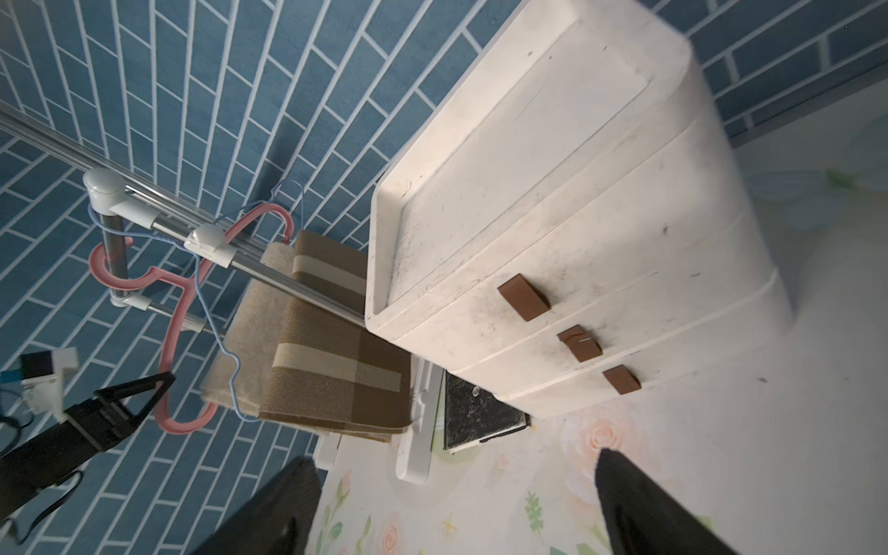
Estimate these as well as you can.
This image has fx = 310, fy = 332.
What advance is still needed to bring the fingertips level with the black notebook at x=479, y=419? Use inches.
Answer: Moving straight along its axis, the tool tip reaches the level of the black notebook at x=479, y=419 after 10in.
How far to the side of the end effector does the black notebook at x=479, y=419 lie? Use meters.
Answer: Laterally, the black notebook at x=479, y=419 lies away from the gripper tips by 0.04m to the right.
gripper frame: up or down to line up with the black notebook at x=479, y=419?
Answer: For pointing at the black notebook at x=479, y=419, the required vertical shift in the tool frame is down.
